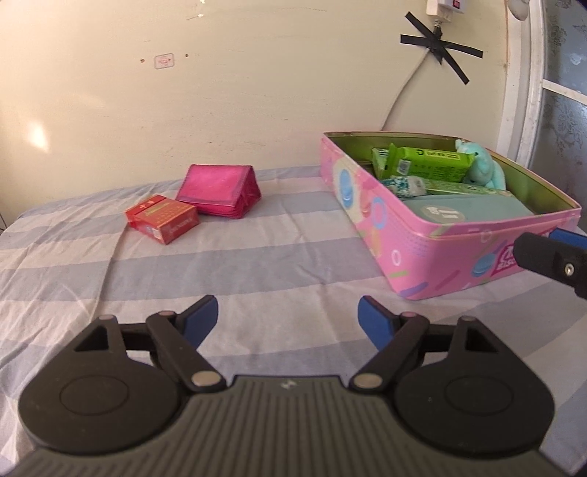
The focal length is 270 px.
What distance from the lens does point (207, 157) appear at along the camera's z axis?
44.1 centimetres

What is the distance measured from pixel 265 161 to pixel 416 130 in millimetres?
303

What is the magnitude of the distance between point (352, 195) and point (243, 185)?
12.4 cm

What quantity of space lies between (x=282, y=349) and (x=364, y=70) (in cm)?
44.2

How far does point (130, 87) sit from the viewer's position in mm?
345

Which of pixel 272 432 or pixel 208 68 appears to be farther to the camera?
pixel 208 68

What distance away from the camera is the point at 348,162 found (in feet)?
0.917

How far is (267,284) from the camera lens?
0.222m

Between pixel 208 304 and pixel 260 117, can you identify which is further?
pixel 260 117

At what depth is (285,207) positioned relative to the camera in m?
0.331

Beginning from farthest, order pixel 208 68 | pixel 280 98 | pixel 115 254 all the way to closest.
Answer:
pixel 280 98, pixel 208 68, pixel 115 254

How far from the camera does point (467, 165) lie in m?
0.288

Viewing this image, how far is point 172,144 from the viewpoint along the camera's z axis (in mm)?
415

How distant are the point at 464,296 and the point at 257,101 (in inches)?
15.46

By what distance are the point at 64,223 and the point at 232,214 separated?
293mm

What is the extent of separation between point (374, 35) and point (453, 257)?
402 millimetres

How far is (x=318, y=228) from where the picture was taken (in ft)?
0.948

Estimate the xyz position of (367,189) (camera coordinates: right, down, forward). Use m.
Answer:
(0.074, -0.042, 0.241)

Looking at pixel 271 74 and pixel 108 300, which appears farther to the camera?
pixel 271 74

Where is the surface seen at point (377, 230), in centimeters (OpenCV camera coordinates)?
(7.9, -0.5, 22.8)

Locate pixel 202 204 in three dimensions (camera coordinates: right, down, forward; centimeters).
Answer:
(-9.9, -3.7, 31.3)

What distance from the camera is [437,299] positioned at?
7.63 inches

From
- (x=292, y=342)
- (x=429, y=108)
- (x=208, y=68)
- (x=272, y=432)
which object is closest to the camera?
(x=272, y=432)
